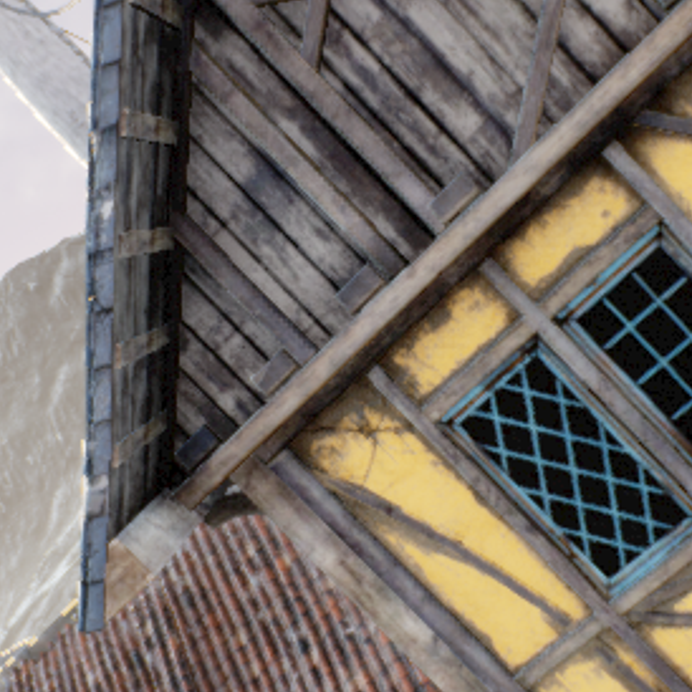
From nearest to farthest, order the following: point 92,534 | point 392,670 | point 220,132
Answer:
point 92,534
point 220,132
point 392,670

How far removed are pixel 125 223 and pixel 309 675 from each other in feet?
20.8

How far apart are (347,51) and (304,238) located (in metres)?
0.86

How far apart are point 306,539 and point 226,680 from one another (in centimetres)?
545

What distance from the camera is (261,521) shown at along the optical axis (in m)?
9.42

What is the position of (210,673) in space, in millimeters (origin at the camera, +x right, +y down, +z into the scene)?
(-1524, 3718, 9172)

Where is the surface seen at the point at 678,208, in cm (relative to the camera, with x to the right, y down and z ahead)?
(157, -65, 377)

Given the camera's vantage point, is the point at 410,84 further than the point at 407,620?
No

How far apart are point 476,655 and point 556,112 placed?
282 cm

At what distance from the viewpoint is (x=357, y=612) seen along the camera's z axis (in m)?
8.29

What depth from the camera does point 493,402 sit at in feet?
13.4

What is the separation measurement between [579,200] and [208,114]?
1804 millimetres

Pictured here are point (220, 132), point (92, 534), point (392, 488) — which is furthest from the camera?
point (392, 488)

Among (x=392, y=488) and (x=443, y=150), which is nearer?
(x=443, y=150)

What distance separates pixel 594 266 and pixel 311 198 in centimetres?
140

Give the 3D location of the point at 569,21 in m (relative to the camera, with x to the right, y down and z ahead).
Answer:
(0.97, -1.41, 3.50)

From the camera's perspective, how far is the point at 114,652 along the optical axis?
32.6ft

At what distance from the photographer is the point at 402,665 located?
769 cm

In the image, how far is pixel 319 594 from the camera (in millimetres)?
8715

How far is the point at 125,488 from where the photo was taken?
12.1ft

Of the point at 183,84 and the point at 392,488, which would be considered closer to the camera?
the point at 183,84

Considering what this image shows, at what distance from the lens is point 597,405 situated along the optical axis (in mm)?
4024

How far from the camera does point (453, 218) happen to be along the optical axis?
367 centimetres
